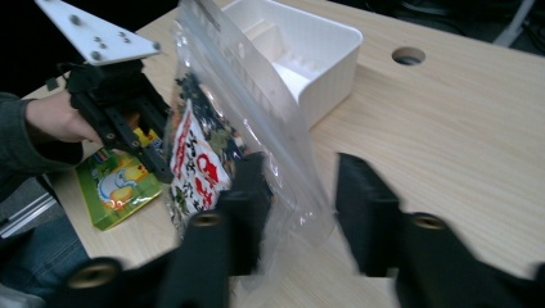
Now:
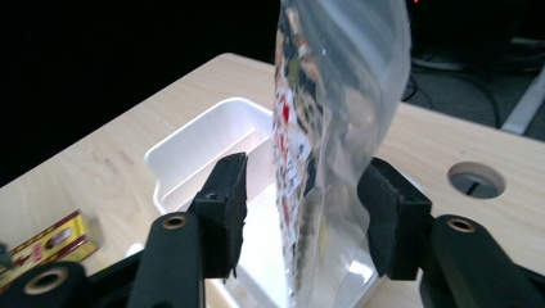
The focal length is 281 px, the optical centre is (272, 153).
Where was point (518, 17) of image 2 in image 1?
out of view
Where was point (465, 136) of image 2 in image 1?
[409, 32]
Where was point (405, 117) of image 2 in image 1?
[373, 22]
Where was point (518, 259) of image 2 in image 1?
[419, 92]
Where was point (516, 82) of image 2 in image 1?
[492, 28]
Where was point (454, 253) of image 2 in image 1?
on the gripper
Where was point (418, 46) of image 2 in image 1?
out of view
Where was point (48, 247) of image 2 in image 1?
hidden
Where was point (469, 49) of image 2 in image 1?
out of view
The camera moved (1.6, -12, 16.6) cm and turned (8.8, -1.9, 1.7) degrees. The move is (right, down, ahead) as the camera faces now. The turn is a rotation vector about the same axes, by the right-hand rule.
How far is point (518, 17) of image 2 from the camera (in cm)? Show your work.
Match in image 1: out of view, so can't triangulate
Depth ≈ 97.7 cm
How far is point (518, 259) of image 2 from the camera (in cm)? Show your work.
Match in image 1: (419, 92)
Lens distortion: small
With the camera's turn undone = (419, 92) rotated by (-8.8, 1.9, -1.7) degrees = (426, 131)
Shift in y = 131 - 259 = -128 px
Pixels from centre = 131 - 153 = -22 px
Depth = (focal length × move down - pixels from centre × move ahead) / shift = (281 × (-12) - (-22) × 16.6) / (-128) = (-3372 - (-365.2)) / (-128) = -3006.8 / (-128) = 23.5 cm
